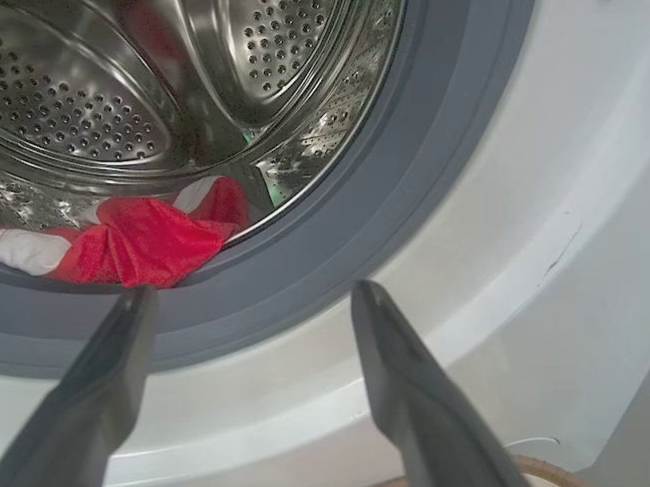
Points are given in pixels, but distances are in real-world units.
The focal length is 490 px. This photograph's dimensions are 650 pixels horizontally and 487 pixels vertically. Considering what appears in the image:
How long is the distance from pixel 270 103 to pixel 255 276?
315 millimetres

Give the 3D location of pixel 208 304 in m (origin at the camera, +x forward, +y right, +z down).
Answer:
(0.256, -0.062, 0.033)

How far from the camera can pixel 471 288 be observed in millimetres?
280

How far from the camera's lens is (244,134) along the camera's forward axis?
546mm

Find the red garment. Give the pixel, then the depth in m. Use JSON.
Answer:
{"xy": [143, 242], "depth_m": 0.280}

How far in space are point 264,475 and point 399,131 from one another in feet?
0.746

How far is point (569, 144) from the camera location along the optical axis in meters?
0.242

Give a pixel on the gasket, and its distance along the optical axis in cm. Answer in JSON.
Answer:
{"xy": [465, 86], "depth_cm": 20.9}

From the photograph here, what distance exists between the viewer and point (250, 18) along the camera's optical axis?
47.5 cm

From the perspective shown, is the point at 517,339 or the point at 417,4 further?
the point at 517,339

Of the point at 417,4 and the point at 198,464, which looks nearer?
the point at 417,4

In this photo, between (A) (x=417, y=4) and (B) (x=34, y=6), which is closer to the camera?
(A) (x=417, y=4)

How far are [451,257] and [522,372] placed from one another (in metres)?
0.110

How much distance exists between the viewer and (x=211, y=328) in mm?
247

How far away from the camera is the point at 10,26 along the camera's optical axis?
1.370ft

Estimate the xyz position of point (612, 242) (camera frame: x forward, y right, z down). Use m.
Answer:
(0.270, 0.146, 0.000)

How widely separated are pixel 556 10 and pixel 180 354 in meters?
0.228

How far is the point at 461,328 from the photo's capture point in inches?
11.38

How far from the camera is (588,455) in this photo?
45.7 centimetres
